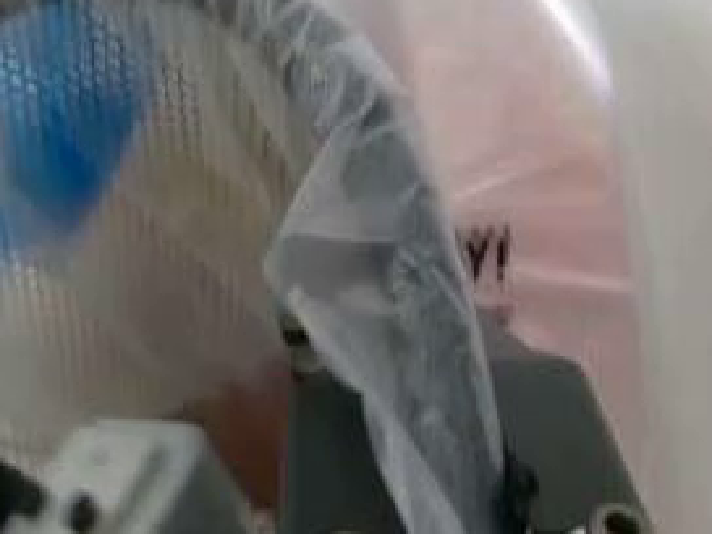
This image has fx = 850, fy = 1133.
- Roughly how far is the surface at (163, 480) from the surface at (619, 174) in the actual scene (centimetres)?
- Best guess: 24.2 cm.
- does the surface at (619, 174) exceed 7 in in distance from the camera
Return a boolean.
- True
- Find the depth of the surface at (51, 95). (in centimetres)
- 16.9 cm, roughly.
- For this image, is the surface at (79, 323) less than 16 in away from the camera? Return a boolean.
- True
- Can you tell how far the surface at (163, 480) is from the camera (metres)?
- Maybe 0.134 m.
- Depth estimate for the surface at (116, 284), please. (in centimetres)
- The depth is 18.9 cm.
